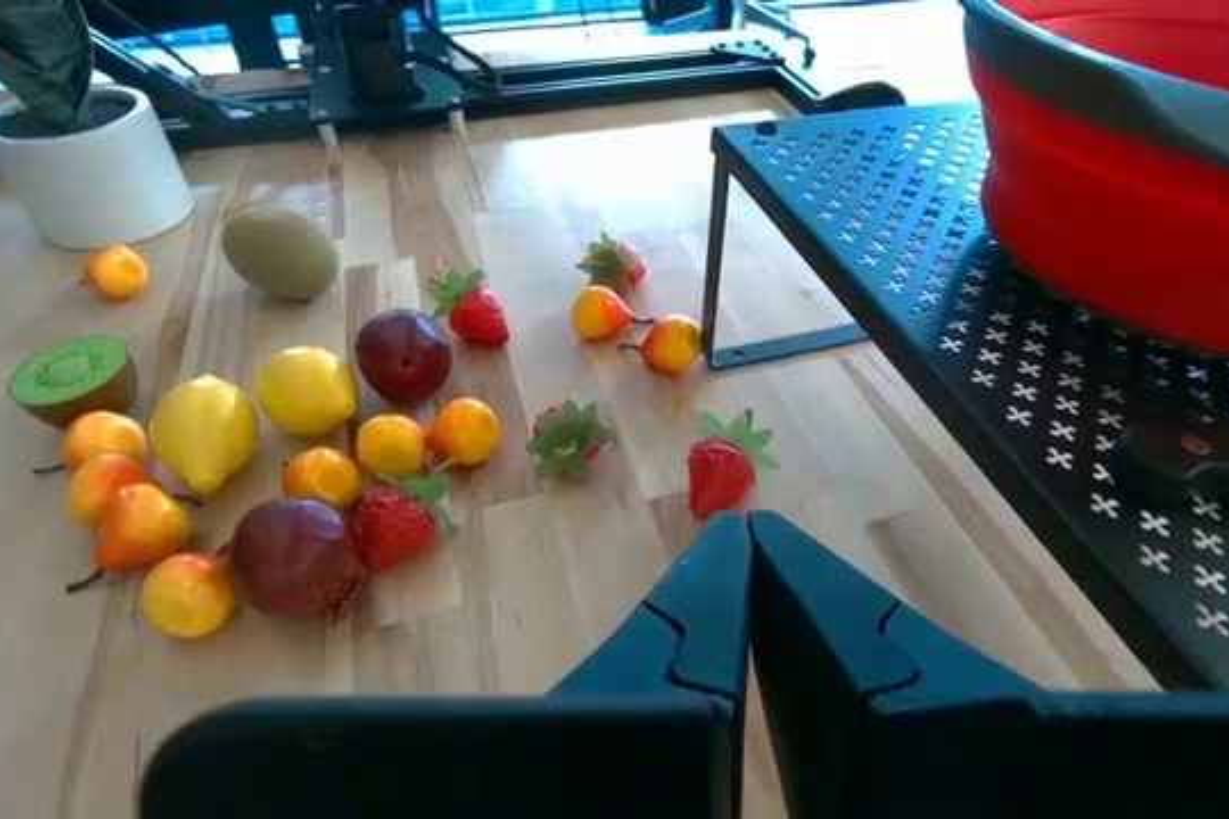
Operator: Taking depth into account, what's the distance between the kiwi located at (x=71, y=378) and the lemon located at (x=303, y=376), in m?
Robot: Roughly 0.112 meters in a straight line.
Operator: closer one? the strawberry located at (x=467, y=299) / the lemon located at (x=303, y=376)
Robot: the lemon
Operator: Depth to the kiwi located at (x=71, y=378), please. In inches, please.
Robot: It's about 13.8 inches away.
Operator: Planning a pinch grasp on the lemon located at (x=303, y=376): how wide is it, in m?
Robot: It's about 0.045 meters across.
